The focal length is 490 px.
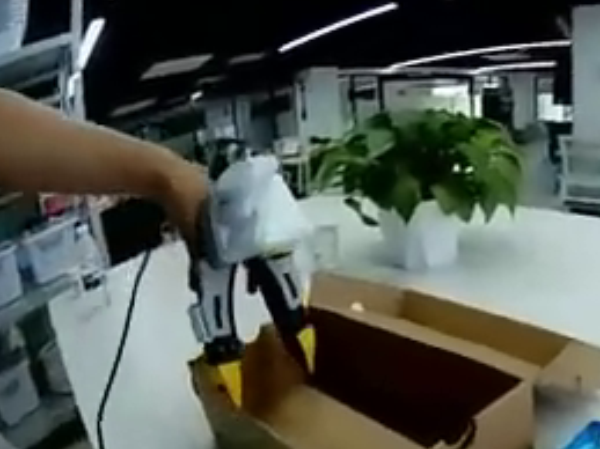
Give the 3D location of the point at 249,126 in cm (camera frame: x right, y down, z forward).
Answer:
(-78.4, -139.8, 685.3)

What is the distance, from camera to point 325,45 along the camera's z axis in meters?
6.57

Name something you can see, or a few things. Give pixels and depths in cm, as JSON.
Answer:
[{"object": "brown cardboard shoe box", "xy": [388, 429], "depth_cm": 41.7}, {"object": "potted plant", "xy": [418, 174], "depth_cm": 80.0}]

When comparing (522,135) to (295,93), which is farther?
(295,93)

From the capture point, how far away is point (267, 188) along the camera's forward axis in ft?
1.20

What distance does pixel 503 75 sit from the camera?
19.114 ft

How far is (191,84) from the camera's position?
261.54 inches

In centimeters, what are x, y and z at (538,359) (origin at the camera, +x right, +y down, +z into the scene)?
(24.5, 13.6, 44.5)

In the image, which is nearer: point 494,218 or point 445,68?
point 494,218

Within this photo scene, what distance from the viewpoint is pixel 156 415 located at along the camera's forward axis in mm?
565

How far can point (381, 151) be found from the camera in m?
0.76

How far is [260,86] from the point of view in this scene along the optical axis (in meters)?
6.82

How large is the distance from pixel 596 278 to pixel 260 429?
2.065 ft

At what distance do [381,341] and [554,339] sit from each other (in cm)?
18.3

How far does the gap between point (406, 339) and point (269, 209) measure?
16.4cm

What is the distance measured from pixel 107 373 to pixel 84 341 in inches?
10.11

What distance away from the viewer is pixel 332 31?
20.393ft

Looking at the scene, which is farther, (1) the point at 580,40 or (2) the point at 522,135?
(2) the point at 522,135
